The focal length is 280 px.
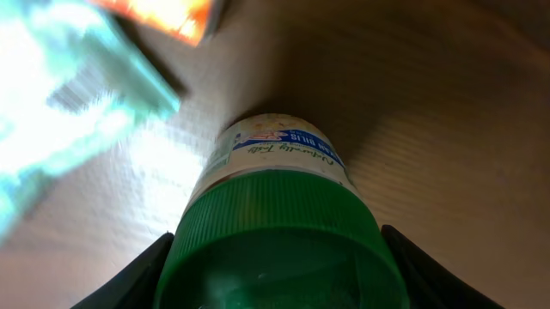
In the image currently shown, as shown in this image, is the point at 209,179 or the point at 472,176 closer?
the point at 209,179

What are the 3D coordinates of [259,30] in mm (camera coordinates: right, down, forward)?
(-5, -54, 121)

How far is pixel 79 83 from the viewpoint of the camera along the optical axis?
10.3cm

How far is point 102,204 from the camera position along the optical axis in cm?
15.1

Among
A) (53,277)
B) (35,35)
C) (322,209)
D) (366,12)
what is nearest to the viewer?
(322,209)

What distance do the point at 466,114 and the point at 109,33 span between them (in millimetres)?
168

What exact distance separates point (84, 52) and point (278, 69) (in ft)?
0.253

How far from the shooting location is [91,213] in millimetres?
153

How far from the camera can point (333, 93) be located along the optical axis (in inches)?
5.26

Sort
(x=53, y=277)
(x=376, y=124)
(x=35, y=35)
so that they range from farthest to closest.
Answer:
1. (x=53, y=277)
2. (x=376, y=124)
3. (x=35, y=35)

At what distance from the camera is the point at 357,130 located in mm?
141

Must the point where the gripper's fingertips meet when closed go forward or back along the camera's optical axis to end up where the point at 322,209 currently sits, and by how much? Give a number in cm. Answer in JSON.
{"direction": "back", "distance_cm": 2.7}

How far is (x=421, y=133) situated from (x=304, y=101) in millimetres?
64

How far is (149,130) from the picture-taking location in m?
0.136

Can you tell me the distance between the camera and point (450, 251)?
6.88 inches

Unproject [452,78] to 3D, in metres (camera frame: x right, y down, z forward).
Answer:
(0.087, -0.036, 0.133)

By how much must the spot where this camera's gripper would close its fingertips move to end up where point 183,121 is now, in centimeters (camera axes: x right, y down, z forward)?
(-4.3, -5.0, 4.1)

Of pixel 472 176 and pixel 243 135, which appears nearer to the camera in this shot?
pixel 243 135

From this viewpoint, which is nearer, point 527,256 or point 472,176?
point 472,176

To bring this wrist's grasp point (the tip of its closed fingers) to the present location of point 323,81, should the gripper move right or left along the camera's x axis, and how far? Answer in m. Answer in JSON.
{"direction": "right", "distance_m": 0.024}

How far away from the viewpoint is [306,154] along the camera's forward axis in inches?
3.59

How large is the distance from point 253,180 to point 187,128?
73 mm

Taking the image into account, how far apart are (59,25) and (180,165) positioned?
0.075 meters

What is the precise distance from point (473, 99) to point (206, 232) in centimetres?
14.4

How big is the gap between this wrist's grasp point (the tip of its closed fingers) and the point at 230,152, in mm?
38

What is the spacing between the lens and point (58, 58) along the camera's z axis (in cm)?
9.9

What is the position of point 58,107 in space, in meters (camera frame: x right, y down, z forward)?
(-0.080, -0.017, 0.103)
